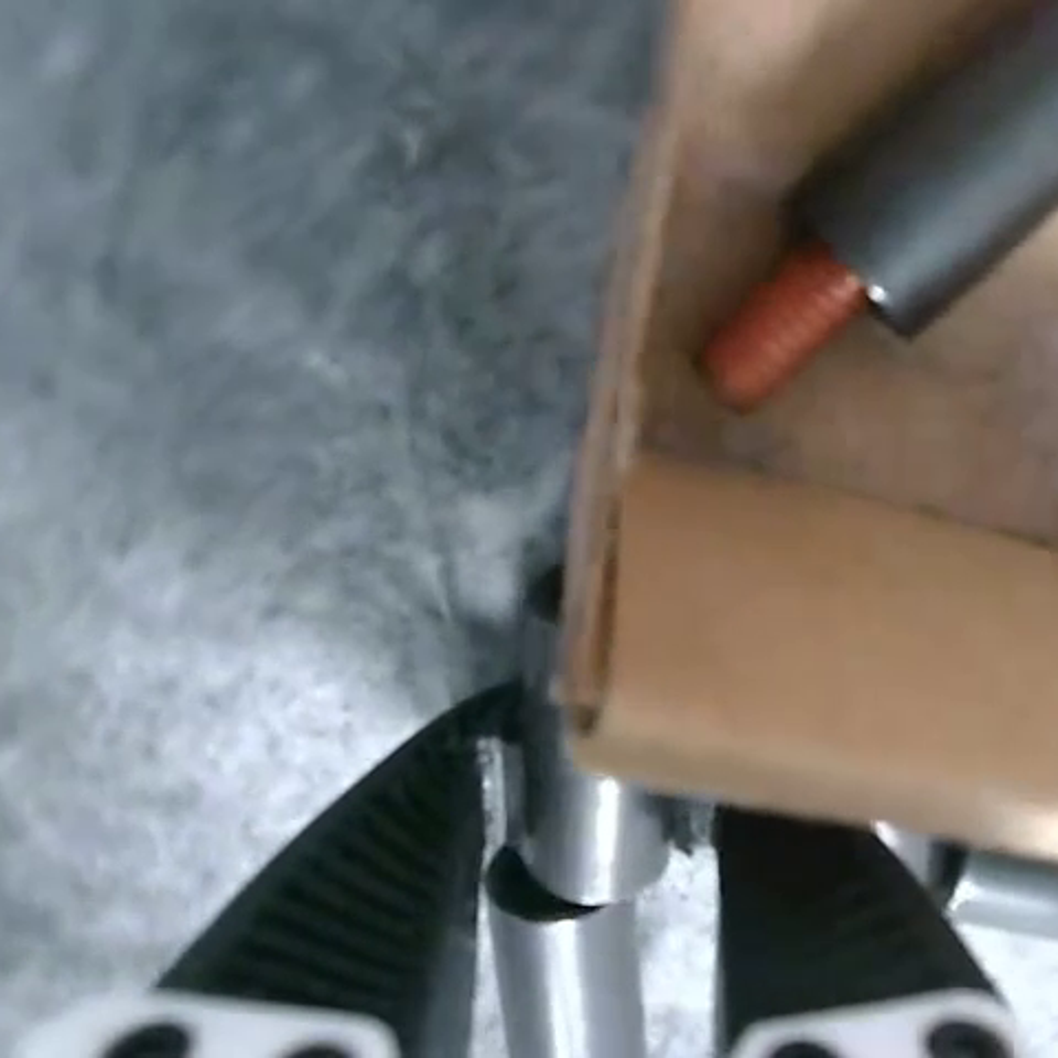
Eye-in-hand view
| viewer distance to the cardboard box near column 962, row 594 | 3.5 inches. |
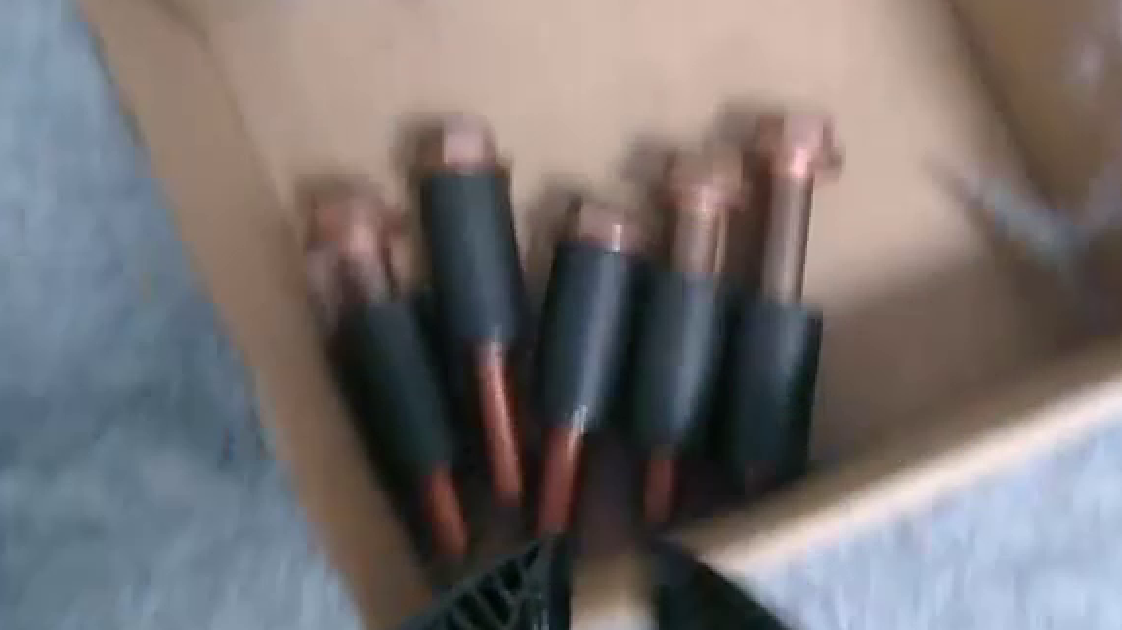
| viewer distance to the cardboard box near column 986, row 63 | 7.3 inches. |
